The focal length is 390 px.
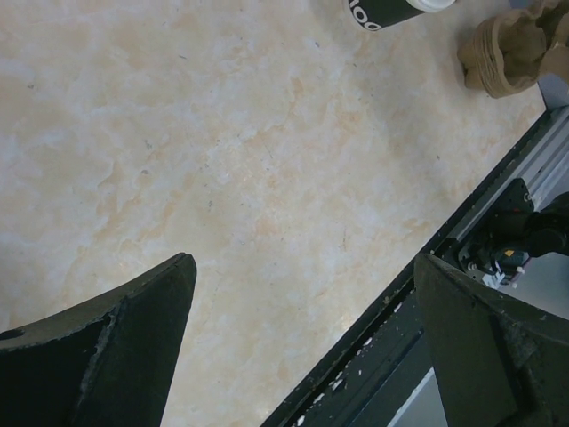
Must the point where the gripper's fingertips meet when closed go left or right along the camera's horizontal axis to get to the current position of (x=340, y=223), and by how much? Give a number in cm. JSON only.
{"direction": "right", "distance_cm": 6.2}

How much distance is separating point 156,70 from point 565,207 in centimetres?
51.4

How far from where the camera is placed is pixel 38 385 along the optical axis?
2.53 inches

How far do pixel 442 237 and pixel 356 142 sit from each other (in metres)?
0.206

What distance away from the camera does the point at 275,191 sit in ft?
1.393

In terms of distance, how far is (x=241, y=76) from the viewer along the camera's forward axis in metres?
0.401

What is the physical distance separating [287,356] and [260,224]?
157mm

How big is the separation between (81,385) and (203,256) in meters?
0.318

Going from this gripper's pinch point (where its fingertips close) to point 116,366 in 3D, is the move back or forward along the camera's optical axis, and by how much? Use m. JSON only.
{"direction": "back", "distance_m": 0.059}

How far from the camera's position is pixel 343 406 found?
478mm

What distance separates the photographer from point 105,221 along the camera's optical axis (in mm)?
350

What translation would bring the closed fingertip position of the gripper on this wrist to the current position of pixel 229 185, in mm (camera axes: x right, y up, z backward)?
(-63, 48, -251)

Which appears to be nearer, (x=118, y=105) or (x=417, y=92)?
(x=118, y=105)

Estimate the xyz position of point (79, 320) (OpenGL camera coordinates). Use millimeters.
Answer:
(-44, -23, -85)

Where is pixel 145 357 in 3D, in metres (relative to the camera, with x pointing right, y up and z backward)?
(-0.038, -0.039, -0.106)

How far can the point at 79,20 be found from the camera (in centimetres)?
33.4

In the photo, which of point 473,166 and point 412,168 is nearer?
point 412,168

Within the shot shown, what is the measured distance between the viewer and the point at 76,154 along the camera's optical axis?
33.7 cm

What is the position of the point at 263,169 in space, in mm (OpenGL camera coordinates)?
(-22, 48, -417)

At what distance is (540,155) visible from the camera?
652 millimetres

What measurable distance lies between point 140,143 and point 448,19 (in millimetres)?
460

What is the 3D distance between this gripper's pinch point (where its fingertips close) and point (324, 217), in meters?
0.310

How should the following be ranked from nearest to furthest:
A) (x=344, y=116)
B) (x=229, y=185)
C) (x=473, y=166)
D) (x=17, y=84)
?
1. (x=17, y=84)
2. (x=229, y=185)
3. (x=344, y=116)
4. (x=473, y=166)

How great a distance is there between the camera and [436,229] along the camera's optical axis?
545 millimetres

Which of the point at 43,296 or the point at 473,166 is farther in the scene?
the point at 473,166

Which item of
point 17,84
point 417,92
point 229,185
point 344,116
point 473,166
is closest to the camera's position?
point 17,84

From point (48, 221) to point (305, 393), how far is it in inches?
12.97
